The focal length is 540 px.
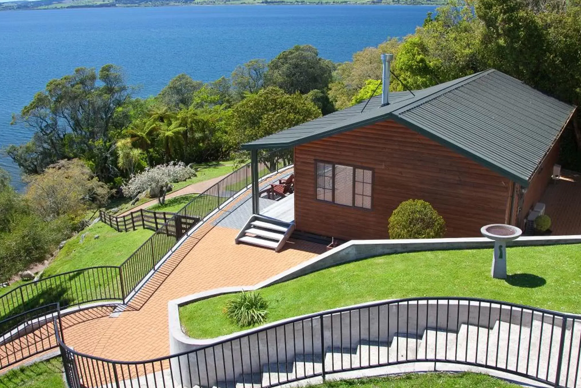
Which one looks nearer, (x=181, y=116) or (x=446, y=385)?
(x=446, y=385)

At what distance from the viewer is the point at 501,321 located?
31.3 ft

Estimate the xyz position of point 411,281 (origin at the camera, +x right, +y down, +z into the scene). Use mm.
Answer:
(2609, 1884, 11553)

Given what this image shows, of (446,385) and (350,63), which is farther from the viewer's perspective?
(350,63)

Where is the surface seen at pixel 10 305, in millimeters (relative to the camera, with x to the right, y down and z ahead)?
(-10107, 4026, 19759)

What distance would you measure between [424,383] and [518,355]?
54.0 inches

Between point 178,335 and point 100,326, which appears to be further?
point 100,326

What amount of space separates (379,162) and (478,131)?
3155 millimetres

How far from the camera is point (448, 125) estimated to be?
15.6 meters

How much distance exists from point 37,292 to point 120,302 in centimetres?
586

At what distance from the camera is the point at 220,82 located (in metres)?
62.2

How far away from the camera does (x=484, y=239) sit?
1314cm

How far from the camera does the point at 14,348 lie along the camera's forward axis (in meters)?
12.8

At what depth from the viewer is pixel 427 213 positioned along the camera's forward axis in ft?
47.4

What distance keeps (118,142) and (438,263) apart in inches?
1400

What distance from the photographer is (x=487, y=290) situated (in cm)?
1060

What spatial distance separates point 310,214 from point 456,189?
4.95 metres

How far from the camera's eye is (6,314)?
18.8 m

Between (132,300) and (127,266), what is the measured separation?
1.97 meters

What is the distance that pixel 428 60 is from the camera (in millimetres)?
31215

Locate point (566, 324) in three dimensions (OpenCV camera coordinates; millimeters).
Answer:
(4460, 2105, 8637)

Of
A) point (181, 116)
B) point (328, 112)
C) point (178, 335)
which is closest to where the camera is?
point (178, 335)

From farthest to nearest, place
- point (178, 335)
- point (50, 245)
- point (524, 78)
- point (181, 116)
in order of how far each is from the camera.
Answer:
point (181, 116) → point (524, 78) → point (50, 245) → point (178, 335)
